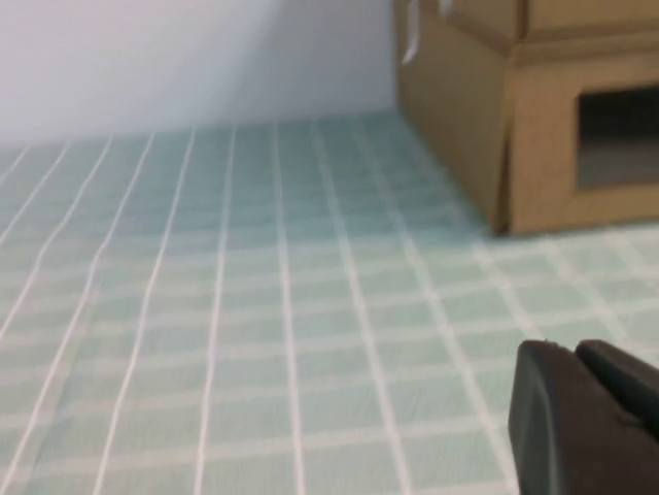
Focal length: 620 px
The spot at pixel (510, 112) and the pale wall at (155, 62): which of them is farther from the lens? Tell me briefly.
The pale wall at (155, 62) is the more distant one.
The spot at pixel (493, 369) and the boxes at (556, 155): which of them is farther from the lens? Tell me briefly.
The boxes at (556, 155) is the more distant one.
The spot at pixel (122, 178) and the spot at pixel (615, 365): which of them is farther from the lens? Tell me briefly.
The spot at pixel (122, 178) is the more distant one.
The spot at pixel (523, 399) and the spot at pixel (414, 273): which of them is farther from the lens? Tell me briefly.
The spot at pixel (414, 273) is the more distant one.
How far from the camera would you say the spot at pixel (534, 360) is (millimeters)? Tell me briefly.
107 mm, roughly.
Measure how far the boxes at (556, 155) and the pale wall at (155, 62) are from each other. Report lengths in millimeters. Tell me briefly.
That's roughly 444 mm.
